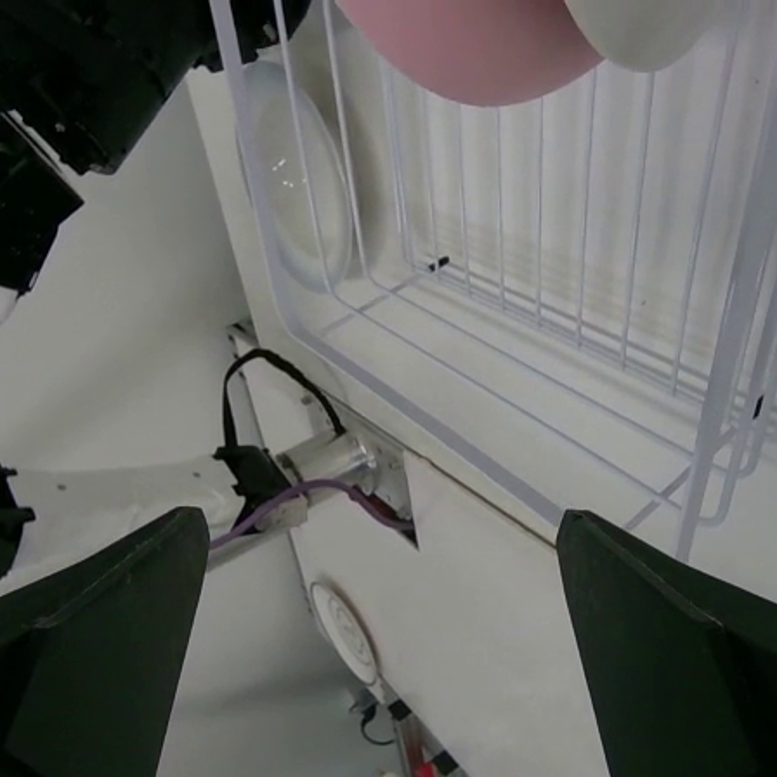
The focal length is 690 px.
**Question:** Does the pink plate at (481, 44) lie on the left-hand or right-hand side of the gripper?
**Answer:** Right.

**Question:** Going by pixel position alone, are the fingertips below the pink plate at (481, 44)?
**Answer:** Yes.

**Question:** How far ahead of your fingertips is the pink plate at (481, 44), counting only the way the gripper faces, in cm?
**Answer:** 9.0 centimeters.

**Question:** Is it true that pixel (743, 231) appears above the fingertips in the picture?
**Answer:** Yes.

